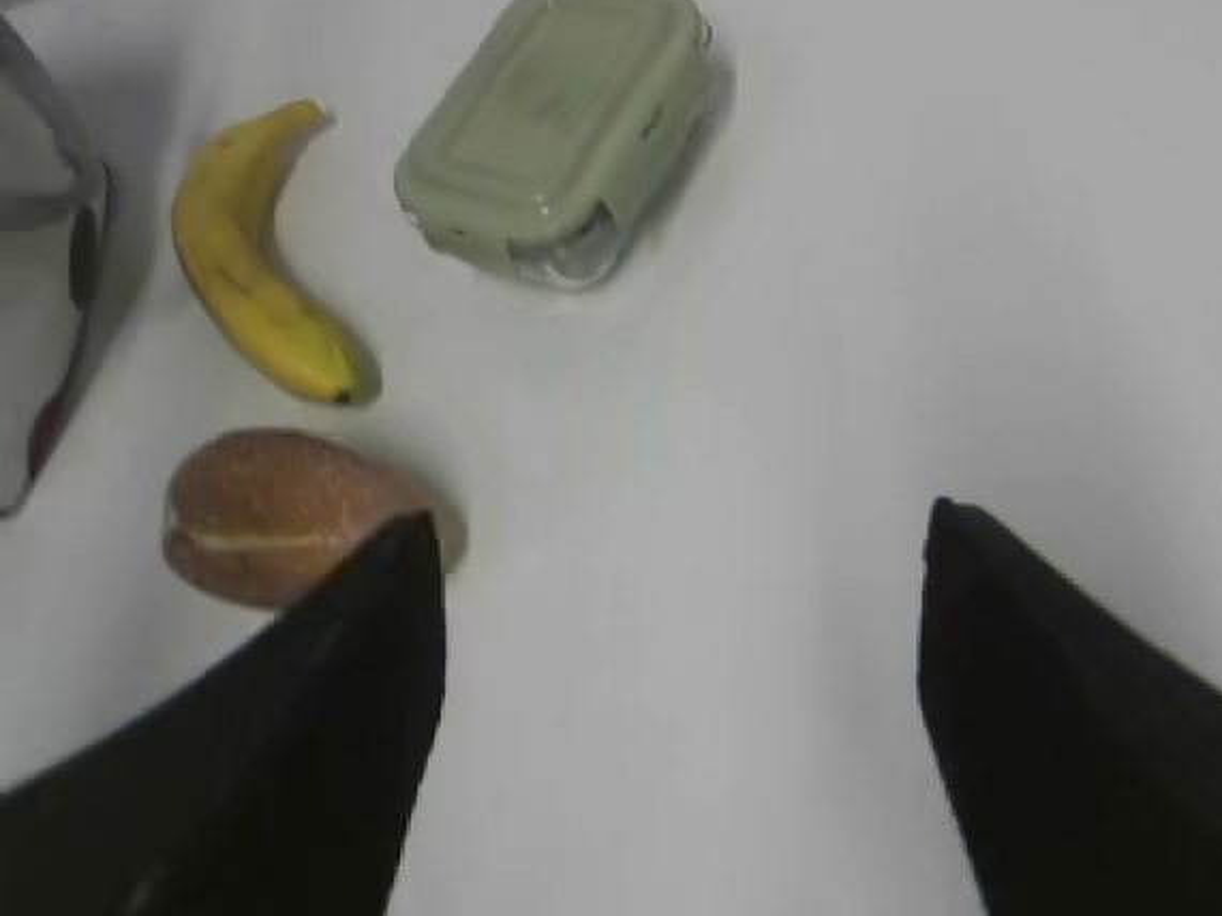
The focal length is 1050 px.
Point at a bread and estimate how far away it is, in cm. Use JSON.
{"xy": [268, 512], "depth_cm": 36.9}
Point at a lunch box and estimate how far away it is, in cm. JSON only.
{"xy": [557, 114], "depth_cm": 43.6}
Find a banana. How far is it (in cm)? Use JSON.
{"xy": [247, 275], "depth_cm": 47.2}
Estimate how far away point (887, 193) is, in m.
0.440
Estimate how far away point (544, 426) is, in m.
0.426
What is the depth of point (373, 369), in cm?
46.8
